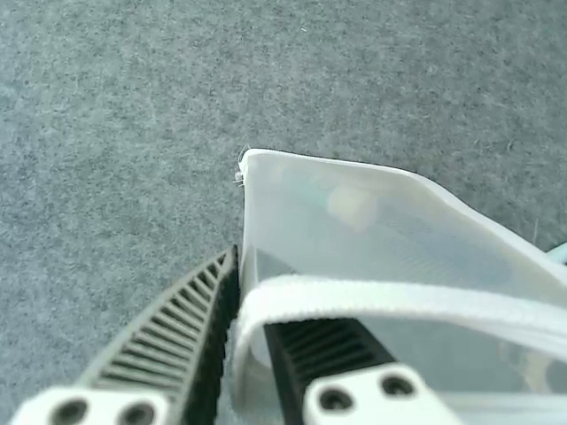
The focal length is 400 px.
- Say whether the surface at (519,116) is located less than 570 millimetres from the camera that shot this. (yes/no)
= yes
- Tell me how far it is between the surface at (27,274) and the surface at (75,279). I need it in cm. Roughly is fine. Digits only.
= 3
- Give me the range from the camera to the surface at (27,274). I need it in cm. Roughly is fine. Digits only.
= 25
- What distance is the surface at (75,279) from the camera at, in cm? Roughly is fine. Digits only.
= 25
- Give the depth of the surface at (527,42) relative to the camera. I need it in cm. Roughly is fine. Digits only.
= 30
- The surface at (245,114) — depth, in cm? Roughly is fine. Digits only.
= 28
